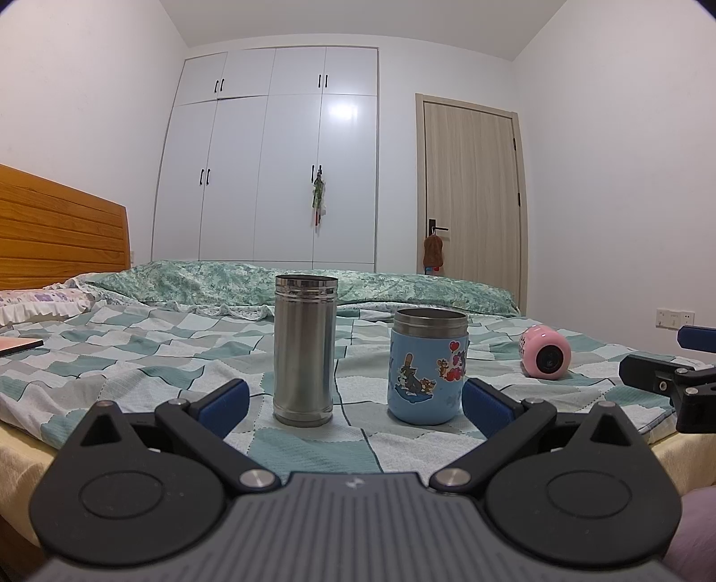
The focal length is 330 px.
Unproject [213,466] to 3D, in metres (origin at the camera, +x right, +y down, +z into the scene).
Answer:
(-0.033, 0.038, 0.063)

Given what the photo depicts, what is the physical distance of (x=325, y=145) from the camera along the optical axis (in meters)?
2.30

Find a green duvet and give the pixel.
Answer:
(269, 282)

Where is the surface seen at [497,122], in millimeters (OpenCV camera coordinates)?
(1163, -1474, 2369)

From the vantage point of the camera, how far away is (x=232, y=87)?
2218mm

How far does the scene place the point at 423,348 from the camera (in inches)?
12.31

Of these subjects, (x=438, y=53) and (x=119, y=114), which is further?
(x=438, y=53)

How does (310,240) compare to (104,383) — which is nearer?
(104,383)

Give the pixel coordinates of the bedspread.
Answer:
(134, 358)

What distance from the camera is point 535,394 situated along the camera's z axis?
0.37 meters

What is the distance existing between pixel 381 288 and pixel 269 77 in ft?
7.27

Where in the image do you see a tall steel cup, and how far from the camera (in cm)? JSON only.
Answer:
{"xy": [304, 356], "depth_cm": 31.5}

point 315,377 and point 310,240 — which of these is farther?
point 310,240

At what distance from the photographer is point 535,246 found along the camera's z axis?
2.36 m

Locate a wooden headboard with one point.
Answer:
[54,237]

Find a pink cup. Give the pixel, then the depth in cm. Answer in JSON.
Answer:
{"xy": [544, 352], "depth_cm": 45.1}

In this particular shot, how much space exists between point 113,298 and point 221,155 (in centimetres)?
167.0

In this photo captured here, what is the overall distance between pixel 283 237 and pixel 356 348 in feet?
6.06

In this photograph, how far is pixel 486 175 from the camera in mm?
2384

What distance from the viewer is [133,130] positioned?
1741mm

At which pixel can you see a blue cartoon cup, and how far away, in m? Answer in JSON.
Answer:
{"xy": [428, 366], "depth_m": 0.311}

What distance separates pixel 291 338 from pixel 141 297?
42.68 inches

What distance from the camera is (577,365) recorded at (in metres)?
0.49
